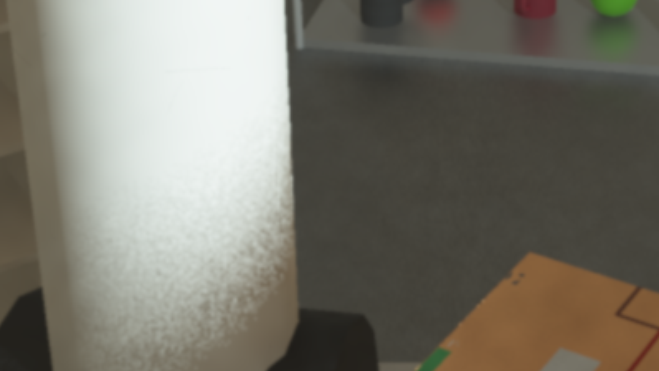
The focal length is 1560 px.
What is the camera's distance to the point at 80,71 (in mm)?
386

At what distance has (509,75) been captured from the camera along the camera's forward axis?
2.464 meters

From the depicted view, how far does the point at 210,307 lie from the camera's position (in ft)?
1.373

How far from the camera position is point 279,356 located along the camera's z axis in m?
0.443

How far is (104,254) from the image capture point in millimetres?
409

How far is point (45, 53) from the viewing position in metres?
0.389

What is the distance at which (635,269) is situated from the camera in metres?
1.993

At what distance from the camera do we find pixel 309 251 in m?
2.066

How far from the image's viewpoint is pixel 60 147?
400mm
